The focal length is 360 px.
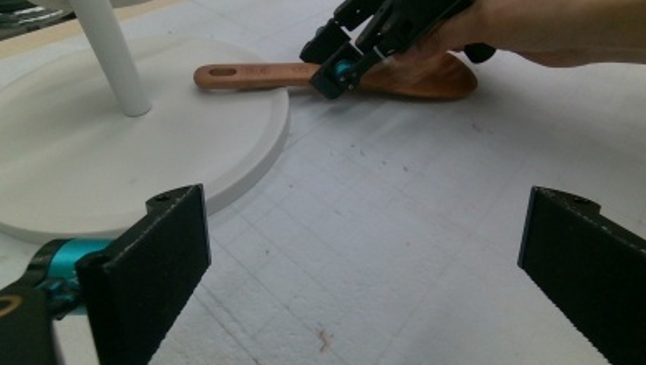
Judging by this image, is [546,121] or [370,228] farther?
[546,121]

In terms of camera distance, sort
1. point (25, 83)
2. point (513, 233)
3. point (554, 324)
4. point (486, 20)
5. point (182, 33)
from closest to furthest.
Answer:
point (554, 324), point (513, 233), point (486, 20), point (25, 83), point (182, 33)

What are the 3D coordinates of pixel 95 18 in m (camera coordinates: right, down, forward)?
(-0.125, -0.090, 0.197)

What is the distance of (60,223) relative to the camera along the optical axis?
0.18m

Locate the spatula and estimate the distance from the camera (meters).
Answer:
(261, 73), 0.265 meters

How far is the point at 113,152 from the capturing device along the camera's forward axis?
0.22 meters

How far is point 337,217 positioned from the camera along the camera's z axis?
0.673 feet

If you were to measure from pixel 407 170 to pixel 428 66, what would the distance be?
115mm

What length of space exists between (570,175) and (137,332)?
0.26m

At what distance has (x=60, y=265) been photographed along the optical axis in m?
0.07

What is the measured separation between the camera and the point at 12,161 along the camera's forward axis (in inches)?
8.30

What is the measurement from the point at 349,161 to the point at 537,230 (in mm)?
149

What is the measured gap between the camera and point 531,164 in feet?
0.78

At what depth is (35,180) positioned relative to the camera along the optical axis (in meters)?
0.20

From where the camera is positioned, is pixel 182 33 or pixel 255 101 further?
pixel 182 33

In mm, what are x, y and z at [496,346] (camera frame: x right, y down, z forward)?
(78, 74, 159)

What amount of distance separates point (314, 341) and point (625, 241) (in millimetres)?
125

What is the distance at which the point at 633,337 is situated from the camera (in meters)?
0.07
